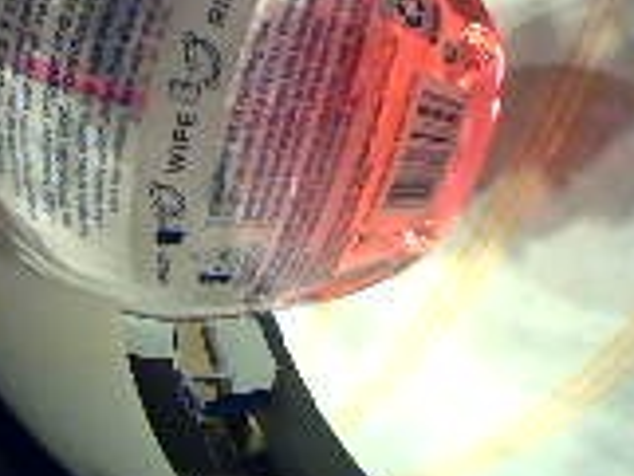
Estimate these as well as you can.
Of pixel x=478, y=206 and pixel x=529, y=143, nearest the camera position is pixel x=529, y=143.
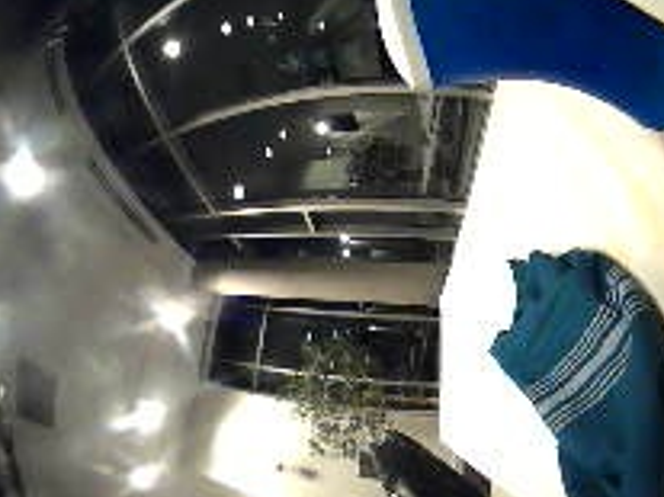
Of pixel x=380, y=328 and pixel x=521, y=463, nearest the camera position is pixel x=521, y=463.
